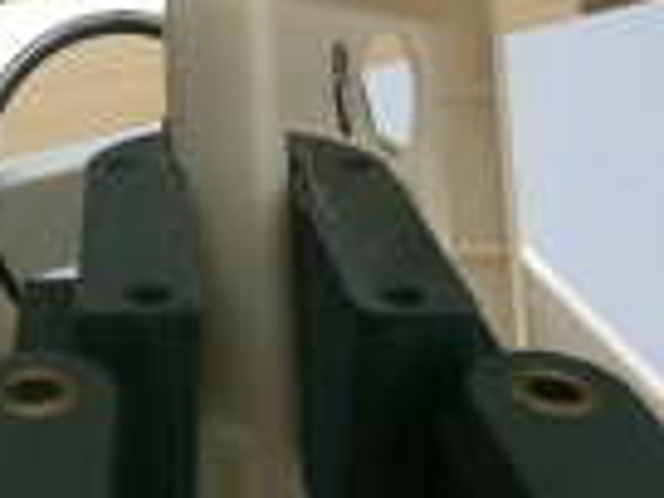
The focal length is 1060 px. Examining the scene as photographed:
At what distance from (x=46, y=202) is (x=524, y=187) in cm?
21.7

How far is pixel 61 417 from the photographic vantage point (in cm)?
6.7

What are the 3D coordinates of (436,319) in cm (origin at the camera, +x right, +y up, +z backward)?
(0.7, -0.5, -7.8)

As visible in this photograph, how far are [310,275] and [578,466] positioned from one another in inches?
1.20

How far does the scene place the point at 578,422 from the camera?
72 mm

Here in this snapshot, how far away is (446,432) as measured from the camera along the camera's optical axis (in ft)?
0.257

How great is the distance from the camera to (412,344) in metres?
0.078

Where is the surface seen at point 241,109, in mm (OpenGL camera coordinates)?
(-9, 13, -99)

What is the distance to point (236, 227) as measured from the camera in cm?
9.8

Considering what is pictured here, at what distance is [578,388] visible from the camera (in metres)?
0.077

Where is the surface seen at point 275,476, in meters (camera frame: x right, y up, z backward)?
(-0.005, -0.020, -0.096)

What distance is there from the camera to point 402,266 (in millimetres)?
84

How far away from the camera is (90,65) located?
389 mm

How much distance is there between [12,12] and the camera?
15.2 cm
